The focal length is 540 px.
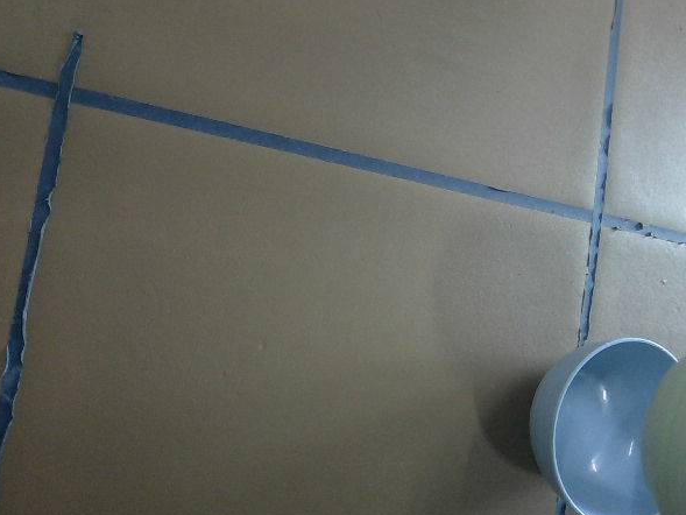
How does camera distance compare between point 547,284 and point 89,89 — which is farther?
point 547,284

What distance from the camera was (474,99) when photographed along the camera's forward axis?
0.414 m

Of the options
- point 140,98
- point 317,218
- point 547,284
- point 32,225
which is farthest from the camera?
point 547,284

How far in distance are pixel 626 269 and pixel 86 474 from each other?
0.432 metres

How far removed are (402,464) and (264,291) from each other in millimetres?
158

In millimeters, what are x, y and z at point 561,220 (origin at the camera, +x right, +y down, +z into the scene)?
(177, -30, 438)

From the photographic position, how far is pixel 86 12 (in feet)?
1.064

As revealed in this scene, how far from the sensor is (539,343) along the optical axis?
1.401 ft

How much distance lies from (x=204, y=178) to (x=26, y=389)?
0.525 feet

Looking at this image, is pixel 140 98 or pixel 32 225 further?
pixel 140 98

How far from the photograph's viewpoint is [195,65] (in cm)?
34.4

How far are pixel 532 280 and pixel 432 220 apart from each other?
3.89 inches

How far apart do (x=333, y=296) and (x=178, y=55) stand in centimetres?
18.4

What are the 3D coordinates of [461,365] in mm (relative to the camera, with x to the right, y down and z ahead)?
(88, 80, 402)

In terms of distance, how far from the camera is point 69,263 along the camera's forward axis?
0.317 metres

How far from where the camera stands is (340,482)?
0.368 m

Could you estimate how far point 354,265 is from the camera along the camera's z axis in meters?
0.377

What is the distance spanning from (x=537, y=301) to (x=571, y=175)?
4.24 inches

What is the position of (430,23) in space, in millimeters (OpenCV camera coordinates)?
(65, -173, 403)

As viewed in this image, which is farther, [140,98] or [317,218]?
[317,218]

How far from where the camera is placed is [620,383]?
1.379 feet

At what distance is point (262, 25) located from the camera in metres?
0.360

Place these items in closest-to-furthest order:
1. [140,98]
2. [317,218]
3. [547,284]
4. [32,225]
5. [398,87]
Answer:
[32,225]
[140,98]
[317,218]
[398,87]
[547,284]
